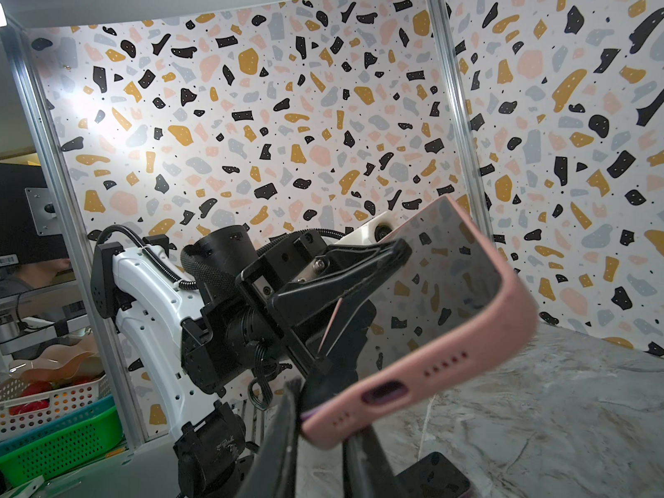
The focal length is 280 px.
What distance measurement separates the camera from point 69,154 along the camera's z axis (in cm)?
61.9

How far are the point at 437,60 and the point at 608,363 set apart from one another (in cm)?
79.7

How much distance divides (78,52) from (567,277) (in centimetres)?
123.9

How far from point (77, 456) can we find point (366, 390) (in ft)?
2.868

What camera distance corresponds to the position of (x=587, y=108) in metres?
0.553

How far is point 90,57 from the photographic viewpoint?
63.5cm

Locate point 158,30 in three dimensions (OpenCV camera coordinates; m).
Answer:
(-0.438, -0.515, 0.681)

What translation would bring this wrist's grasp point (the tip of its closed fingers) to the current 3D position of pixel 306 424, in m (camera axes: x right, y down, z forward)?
(-0.002, -0.003, -0.016)

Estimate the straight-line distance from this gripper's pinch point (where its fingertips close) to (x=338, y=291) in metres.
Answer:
0.070

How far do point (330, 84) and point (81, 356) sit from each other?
94.4 centimetres

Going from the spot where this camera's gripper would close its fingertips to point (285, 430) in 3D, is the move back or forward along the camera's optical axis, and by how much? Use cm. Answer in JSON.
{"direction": "back", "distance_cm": 2.1}

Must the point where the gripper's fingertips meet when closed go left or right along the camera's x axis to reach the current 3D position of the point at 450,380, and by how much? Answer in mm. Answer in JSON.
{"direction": "right", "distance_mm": 31}

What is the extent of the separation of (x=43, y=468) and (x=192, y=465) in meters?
0.523

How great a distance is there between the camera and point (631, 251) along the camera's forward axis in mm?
545

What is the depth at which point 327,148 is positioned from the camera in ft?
2.539

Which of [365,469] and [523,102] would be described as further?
[523,102]

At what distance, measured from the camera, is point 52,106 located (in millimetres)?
609

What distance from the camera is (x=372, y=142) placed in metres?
0.800

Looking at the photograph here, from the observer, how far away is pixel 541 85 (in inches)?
24.25

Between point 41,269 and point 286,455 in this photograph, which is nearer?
point 286,455

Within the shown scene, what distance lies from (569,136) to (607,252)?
23.2 centimetres

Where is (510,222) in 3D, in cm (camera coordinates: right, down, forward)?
(47.8, -6.7, 77.3)

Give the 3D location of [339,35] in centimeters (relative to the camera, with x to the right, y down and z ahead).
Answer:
(2.0, -56.5, 78.6)

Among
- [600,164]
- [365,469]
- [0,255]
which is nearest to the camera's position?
[365,469]

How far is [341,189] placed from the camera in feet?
2.561

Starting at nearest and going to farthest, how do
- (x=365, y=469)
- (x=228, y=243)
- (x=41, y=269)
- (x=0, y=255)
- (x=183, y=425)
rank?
1. (x=365, y=469)
2. (x=228, y=243)
3. (x=183, y=425)
4. (x=0, y=255)
5. (x=41, y=269)

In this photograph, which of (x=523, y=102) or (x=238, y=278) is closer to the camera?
(x=238, y=278)
